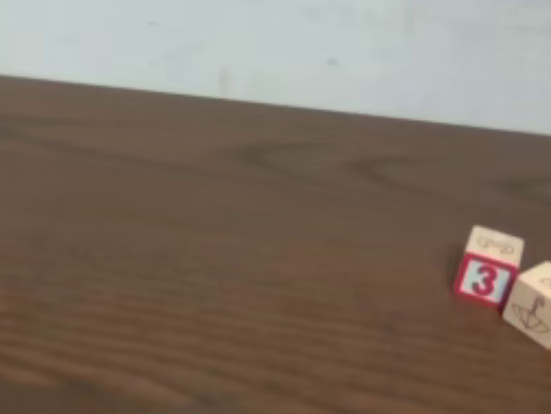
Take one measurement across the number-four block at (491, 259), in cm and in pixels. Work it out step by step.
Real span ≈ 4.1 cm
Endpoints: (477, 301), (501, 233)
Apparent span = √((501 − 477)² + (301 − 233)²) = 72 px
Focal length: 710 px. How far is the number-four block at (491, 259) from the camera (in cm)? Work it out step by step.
Distance = focal length × real span / apparent span = 710 × 4.1 / 72 = 40.4 cm
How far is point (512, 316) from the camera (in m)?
0.38
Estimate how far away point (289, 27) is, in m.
0.58
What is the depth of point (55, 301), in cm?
37.8
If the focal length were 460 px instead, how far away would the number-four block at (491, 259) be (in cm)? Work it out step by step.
Distance = focal length × real span / apparent span = 460 × 4.1 / 72 = 26.2 cm
